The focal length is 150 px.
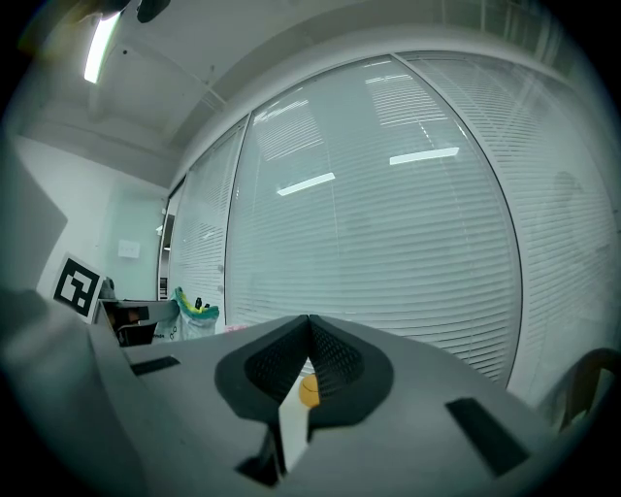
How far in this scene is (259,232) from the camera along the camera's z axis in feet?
1.916

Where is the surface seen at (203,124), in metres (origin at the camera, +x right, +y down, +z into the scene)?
(-1.770, -1.971, 1.675)

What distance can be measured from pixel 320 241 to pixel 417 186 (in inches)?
12.98

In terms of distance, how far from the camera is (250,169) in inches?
27.61

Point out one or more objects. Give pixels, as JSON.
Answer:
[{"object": "hanging pouch", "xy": [198, 316]}]

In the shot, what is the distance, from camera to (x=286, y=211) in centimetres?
53.7

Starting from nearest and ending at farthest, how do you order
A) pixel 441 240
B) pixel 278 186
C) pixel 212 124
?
pixel 441 240, pixel 278 186, pixel 212 124

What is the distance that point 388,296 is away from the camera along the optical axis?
343 millimetres

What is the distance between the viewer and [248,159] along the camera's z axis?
733mm

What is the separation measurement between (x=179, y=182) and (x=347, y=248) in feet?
7.494

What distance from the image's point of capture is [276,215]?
0.558 m

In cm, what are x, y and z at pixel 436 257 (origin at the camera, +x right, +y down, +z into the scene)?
(31.4, 3.3, 30.3)

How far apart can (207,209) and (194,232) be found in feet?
0.690

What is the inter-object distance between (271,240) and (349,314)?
375mm

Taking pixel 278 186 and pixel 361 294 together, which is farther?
pixel 278 186

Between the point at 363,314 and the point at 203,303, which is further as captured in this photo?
the point at 203,303

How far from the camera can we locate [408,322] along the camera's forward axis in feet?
1.005

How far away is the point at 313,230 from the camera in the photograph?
473 millimetres
